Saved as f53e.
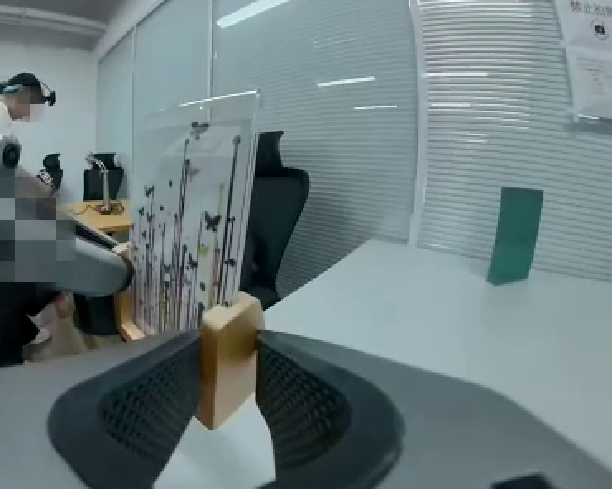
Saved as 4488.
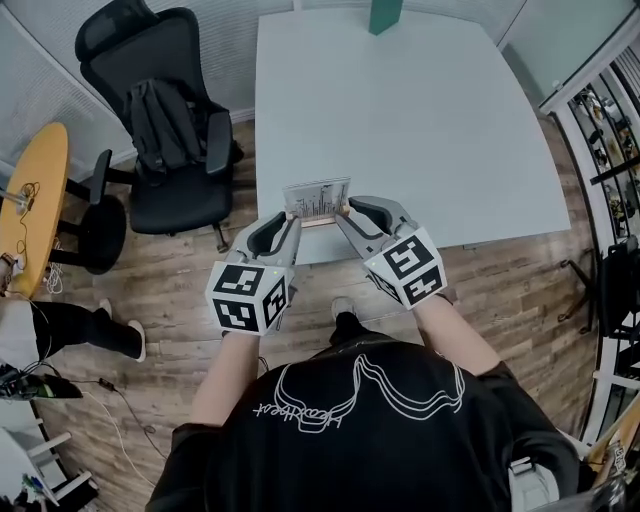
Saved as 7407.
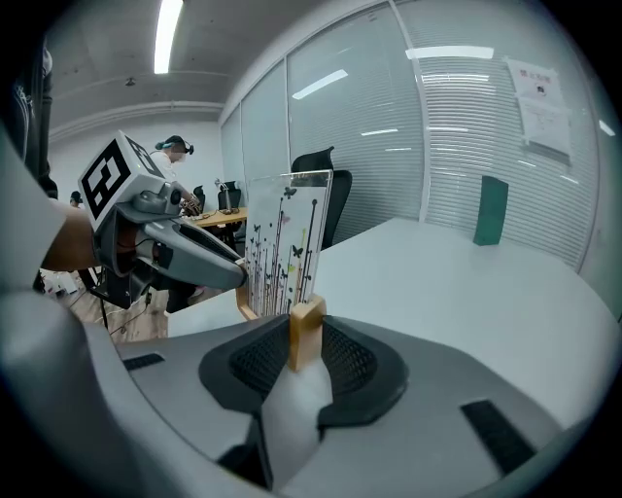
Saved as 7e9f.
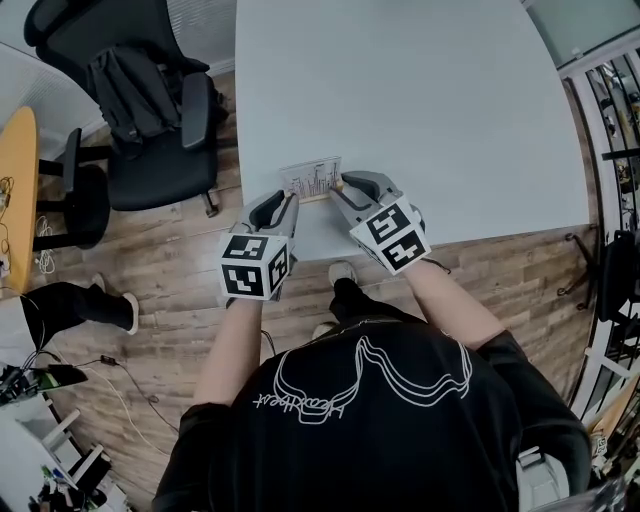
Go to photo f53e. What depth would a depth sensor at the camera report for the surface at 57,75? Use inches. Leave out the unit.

61.6

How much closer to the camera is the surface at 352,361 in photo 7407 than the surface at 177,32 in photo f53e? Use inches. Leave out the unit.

45.0

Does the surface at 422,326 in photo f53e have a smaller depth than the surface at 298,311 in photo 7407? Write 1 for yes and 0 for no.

0

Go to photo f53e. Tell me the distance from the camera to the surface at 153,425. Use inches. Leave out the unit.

2.7

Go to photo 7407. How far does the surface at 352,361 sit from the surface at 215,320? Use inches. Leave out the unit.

8.0

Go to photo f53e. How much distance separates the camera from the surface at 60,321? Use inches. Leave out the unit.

45.1

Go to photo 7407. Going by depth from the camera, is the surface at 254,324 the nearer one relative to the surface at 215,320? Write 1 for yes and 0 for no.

1

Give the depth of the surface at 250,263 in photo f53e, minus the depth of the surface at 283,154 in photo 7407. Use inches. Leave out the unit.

-18.0

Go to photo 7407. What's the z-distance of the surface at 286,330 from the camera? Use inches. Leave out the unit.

4.1

